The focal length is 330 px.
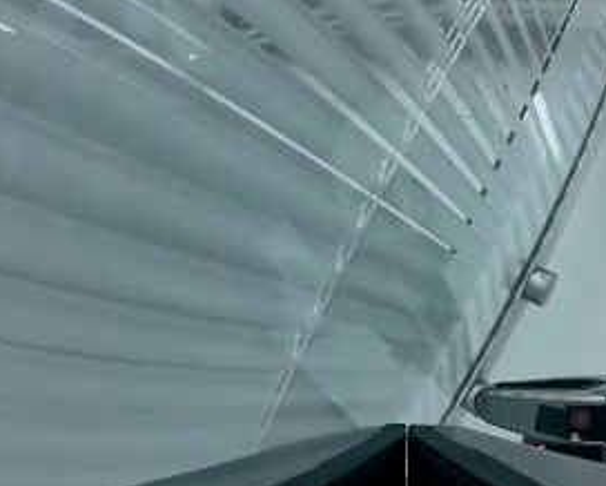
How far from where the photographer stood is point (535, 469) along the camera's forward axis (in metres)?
0.056

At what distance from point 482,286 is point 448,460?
203 millimetres

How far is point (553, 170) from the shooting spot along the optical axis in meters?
0.225

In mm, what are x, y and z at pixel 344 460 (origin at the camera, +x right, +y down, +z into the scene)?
(8, 56, 78)

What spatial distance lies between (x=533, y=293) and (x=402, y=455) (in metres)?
0.221

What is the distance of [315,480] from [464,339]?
222mm

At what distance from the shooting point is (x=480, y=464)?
64mm

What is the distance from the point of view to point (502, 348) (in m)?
0.246

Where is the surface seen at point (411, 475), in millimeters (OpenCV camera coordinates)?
(30, 73, 88)

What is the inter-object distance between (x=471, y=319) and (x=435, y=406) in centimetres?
8.3

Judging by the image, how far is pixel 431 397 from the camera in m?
0.249

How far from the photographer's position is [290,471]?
0.242 ft

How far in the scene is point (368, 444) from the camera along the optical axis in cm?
8.7

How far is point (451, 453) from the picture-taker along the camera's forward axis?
72 millimetres

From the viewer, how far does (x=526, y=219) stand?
0.233m

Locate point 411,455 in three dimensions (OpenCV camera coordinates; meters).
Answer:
(0.030, 0.066, 0.088)
